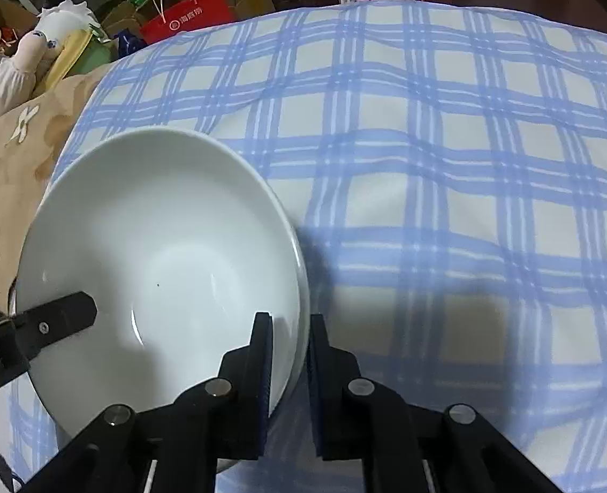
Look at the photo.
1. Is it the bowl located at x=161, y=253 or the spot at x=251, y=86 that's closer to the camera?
bowl located at x=161, y=253
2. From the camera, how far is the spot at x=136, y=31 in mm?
687
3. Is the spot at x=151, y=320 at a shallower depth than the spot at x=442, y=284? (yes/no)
No.
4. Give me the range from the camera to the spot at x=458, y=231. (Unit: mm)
139
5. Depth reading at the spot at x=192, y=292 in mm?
155
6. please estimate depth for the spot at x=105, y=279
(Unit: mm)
152
